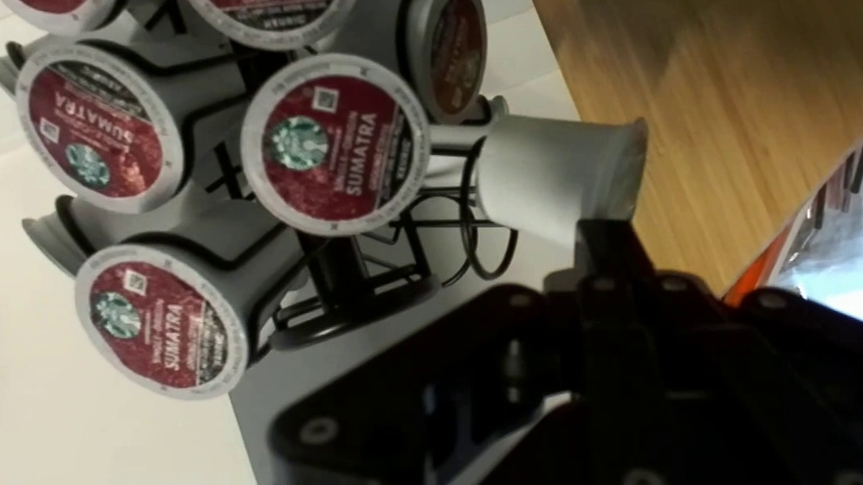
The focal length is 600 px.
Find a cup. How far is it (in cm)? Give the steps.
Location: (127, 106)
Edge pixels: (129, 46), (135, 213)
Apparent span = sqrt((135 - 129)^2 + (213 - 46)^2) = 167 px
Actual span ≈ 4.8 cm
Distance from the camera = focal length * actual span / apparent span = 600 * 4.8 / 167 = 17.2 cm
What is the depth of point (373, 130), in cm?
17.0
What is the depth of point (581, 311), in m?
0.116
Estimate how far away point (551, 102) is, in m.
0.932
